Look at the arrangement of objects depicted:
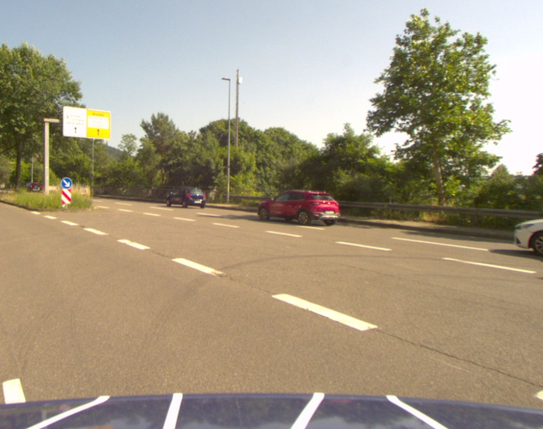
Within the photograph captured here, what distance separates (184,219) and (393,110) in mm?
11380

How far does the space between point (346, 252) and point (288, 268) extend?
335 cm

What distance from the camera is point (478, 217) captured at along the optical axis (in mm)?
20228

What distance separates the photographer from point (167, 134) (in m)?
43.6

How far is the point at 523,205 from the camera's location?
19.8m

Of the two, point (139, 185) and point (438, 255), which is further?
point (139, 185)

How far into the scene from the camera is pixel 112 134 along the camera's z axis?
34.2 meters

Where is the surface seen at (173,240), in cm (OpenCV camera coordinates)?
(-284, 74, 1149)

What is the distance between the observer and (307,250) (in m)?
11.2

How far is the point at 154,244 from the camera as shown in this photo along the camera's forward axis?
1066cm

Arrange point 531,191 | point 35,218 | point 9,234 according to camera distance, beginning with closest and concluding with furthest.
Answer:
1. point 9,234
2. point 35,218
3. point 531,191

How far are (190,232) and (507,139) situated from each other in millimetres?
17146

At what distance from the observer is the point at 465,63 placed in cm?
2250

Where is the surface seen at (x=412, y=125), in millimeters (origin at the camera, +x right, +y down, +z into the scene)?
(7229, -4911, 24749)

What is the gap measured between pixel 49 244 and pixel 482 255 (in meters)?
11.3

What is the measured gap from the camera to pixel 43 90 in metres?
28.2

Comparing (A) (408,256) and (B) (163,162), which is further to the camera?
(B) (163,162)

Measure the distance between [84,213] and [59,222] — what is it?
13.8 feet

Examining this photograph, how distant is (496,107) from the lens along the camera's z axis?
80.5 ft

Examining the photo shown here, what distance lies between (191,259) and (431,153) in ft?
70.3

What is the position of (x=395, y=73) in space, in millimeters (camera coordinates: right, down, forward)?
(5884, -7151, 22557)

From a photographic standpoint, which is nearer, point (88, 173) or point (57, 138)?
point (57, 138)

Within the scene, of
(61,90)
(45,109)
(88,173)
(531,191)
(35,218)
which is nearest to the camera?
(35,218)
